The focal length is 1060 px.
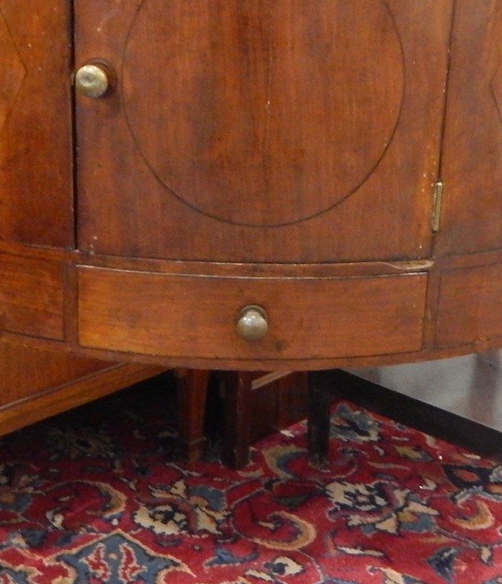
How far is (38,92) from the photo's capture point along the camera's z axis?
1004 millimetres

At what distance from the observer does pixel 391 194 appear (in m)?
1.02

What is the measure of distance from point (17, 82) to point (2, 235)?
0.16 m

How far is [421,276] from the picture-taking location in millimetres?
1053

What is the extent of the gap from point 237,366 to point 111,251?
0.56 feet

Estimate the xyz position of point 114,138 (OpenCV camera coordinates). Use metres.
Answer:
(-0.13, -0.14, 0.99)

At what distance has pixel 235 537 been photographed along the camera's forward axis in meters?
1.62

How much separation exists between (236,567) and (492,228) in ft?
2.34

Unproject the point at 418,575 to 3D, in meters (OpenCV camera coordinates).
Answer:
(0.24, 0.40, 1.54)

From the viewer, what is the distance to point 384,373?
5.49ft

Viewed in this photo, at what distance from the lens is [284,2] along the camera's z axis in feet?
3.06

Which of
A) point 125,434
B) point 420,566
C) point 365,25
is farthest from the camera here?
point 125,434

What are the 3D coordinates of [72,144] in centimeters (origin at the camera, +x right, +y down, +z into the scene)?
(-17, -14, 101)

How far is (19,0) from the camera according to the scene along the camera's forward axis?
3.21ft

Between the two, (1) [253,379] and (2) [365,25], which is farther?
(1) [253,379]

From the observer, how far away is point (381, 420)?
2.02 meters

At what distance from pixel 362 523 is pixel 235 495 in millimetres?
212

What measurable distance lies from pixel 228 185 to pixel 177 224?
63 mm

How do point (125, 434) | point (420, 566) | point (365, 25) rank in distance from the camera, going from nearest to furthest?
point (365, 25)
point (420, 566)
point (125, 434)

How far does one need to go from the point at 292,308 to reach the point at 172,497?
2.54ft

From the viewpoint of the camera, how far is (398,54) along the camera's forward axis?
3.17 ft

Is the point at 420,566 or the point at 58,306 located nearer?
the point at 58,306

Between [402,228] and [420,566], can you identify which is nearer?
[402,228]
